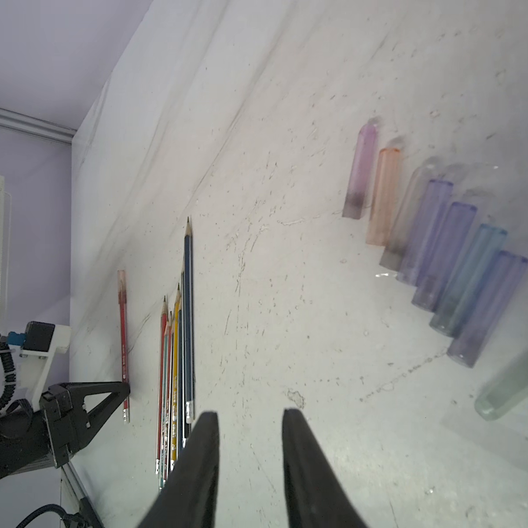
Quick one: fingertip distance to the red pencil at [121, 272]?
(A) 68.3 cm
(B) 24.1 cm
(C) 40.5 cm
Answer: C
